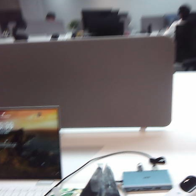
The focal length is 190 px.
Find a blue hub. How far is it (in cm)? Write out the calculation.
Position in the image: (147, 180)
Endpoints: (123, 181), (170, 179)
Size in pixels = √((170 − 123)² + (181 − 179)²) = 47 px
Physical size ≈ 11.5 cm
Distance from the camera = focal length × physical size / size in pixels = 190 × 11.5 / 47 = 46.5 cm
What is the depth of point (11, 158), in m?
0.51
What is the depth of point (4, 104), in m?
0.66
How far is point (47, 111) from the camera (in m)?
0.50
